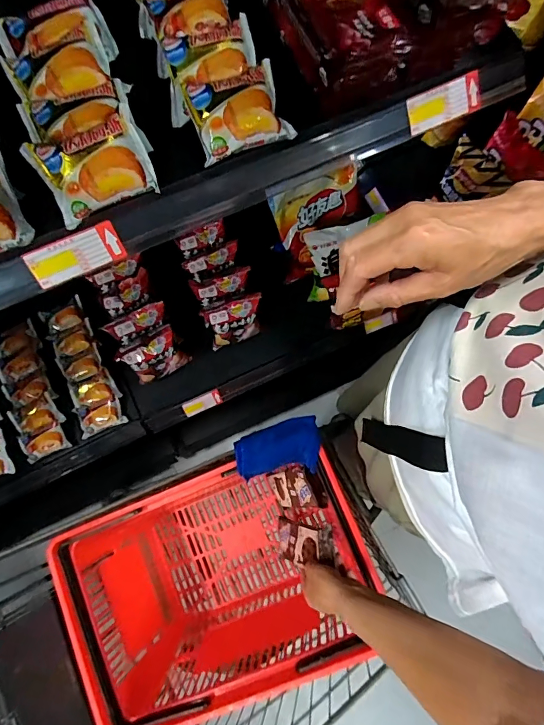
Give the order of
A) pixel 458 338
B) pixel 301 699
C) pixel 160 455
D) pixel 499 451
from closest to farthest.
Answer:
pixel 499 451, pixel 458 338, pixel 301 699, pixel 160 455

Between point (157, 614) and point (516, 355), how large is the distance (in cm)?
86.5

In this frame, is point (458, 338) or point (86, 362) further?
point (86, 362)

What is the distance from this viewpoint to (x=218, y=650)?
27.69 inches

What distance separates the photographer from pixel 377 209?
3.387 ft

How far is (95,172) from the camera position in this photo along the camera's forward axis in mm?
366

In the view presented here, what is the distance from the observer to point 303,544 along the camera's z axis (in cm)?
64.4

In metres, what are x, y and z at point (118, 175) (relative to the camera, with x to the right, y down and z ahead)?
(-0.143, -0.174, 0.373)

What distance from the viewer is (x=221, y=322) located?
839mm

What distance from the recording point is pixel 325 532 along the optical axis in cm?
59.3

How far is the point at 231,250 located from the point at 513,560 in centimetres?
76.6

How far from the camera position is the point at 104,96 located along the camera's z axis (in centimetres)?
38.4

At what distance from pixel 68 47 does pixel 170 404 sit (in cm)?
69.3

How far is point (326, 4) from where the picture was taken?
36.3 centimetres

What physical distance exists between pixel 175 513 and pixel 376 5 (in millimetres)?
859

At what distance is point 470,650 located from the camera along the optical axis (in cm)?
35.0

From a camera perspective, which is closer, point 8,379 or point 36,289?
point 36,289

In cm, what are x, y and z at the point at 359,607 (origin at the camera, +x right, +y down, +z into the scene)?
(9.8, 27.6, 45.2)

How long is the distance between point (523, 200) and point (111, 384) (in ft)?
2.78

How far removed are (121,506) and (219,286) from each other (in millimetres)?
459

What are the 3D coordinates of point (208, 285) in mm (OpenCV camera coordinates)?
(-133, -161, 840)

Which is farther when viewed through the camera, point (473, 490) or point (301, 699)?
point (301, 699)

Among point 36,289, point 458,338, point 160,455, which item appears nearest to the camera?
point 458,338
